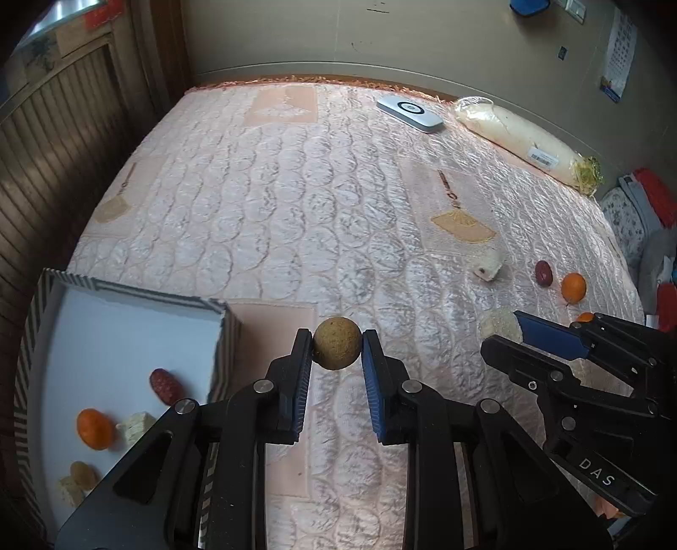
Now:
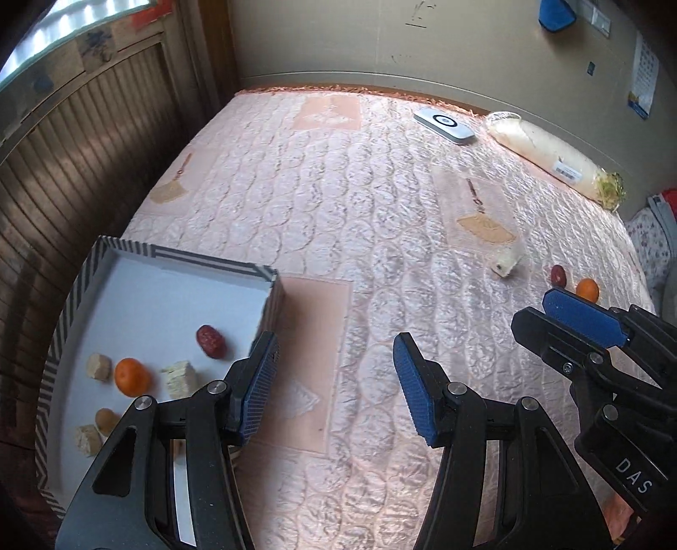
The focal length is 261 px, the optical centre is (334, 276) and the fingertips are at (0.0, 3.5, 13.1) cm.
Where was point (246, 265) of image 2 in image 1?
[193, 299]
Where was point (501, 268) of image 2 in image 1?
[484, 271]
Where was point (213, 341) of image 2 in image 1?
[168, 388]
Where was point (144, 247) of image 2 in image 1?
[86, 281]
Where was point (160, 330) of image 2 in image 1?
[115, 375]
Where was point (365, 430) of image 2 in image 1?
[349, 469]
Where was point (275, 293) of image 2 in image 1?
[226, 332]
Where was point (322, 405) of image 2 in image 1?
[297, 449]
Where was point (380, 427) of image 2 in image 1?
[364, 464]
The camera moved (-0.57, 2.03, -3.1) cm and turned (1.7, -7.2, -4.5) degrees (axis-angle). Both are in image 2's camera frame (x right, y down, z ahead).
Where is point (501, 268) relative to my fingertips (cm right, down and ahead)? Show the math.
Match in image 1: (484, 271)
Lens distortion: too large to triangulate
Depth ≈ 20.5 cm
Right of the camera ≈ 15.4 cm
Down from the camera ≈ -0.8 cm
From the fingertips = (right, down, depth) - fingertips = (15.4, -0.8, 20.5) - (0.0, 3.5, 13.1) = (15.4, -4.3, 7.4) cm
If I closed now, would that point be between the fingertips? no
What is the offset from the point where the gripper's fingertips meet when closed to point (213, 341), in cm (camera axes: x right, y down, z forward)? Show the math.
Match in image 1: (168, 388)
Lens distortion: too large to triangulate
Depth ≈ 16.9 cm
Right of the camera ≈ -8.7 cm
Down from the camera ≈ 4.6 cm
From the fingertips = (right, down, depth) - fingertips = (-8.7, 4.6, 16.9) - (0.0, 3.5, 13.1) = (-8.7, 1.1, 3.8) cm
If I closed now, would that point be between the fingertips? no
